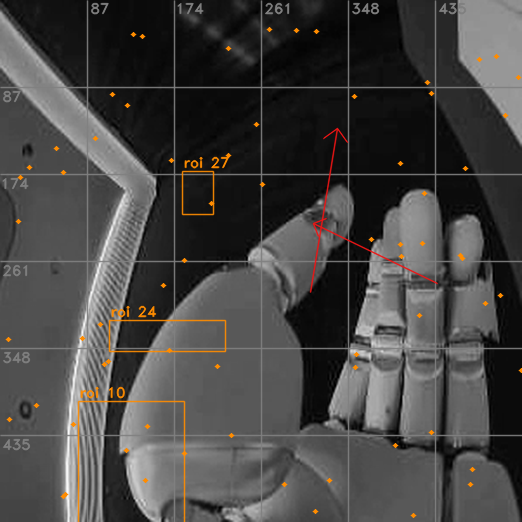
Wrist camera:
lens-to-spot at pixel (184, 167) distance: 1530 mm
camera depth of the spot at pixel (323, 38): 989 mm
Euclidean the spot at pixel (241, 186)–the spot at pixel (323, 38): 734 mm
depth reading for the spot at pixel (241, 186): 1121 mm
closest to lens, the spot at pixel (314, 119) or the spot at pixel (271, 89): the spot at pixel (314, 119)
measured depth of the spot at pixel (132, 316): 1356 mm
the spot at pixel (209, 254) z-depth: 1096 mm
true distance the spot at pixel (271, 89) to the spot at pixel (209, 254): 782 mm
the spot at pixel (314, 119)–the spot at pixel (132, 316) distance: 1331 mm
